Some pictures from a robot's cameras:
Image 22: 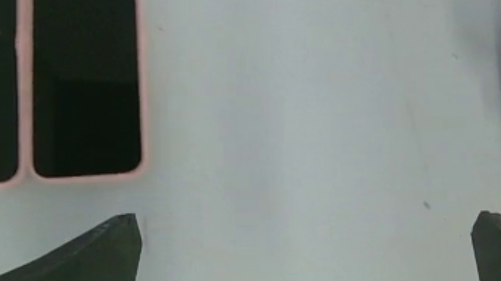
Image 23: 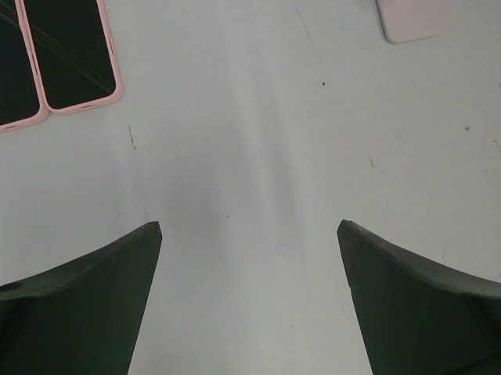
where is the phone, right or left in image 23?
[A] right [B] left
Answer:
B
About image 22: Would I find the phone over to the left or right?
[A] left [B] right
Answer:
A
